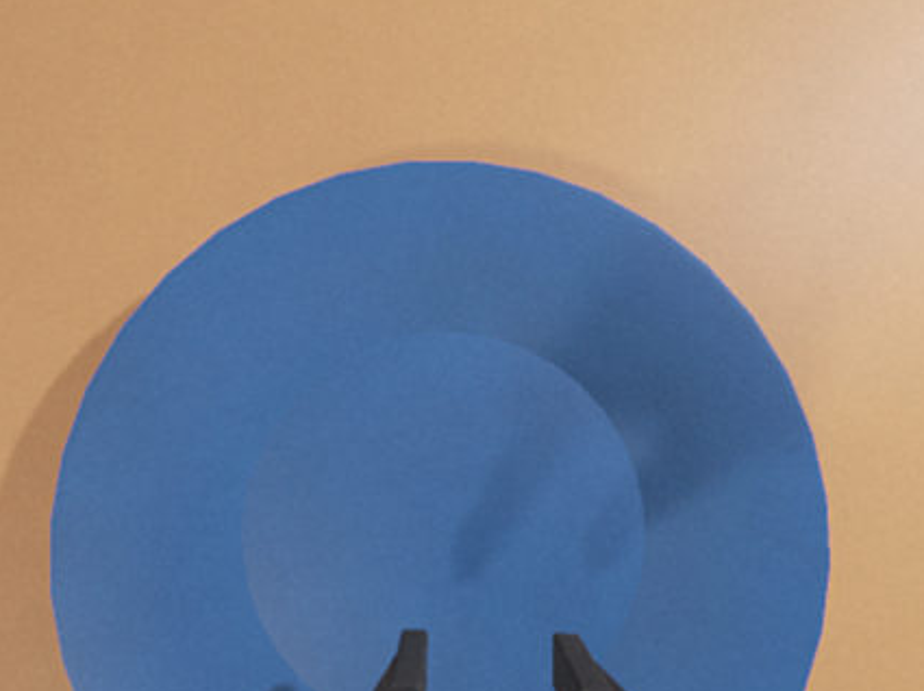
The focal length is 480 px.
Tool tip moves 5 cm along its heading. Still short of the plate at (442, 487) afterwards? no
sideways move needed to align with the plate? 1.2 cm to the left
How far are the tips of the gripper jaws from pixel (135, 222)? 16.7 cm
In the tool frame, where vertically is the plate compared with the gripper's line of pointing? 3.9 cm up
